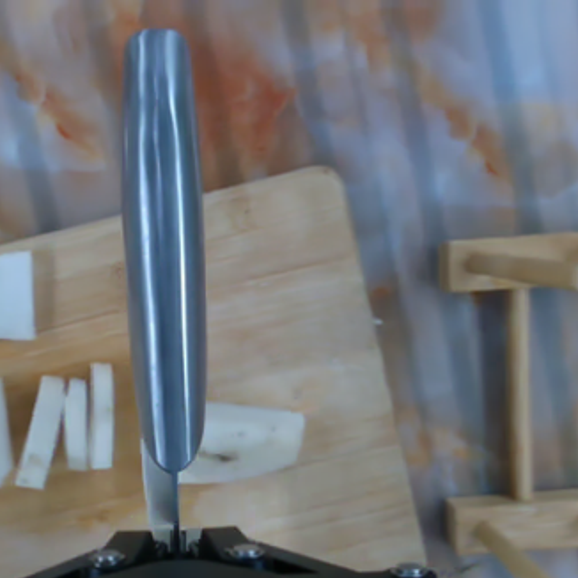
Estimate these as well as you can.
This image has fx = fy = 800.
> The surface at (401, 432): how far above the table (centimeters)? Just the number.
0.0
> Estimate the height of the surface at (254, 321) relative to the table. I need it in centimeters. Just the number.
1.7
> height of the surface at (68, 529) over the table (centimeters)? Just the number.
1.8
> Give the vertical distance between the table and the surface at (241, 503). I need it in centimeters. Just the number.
1.8
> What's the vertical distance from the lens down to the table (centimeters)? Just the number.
34.7
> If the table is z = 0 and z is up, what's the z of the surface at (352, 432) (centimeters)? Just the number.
1.8
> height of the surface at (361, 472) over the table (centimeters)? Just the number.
1.8
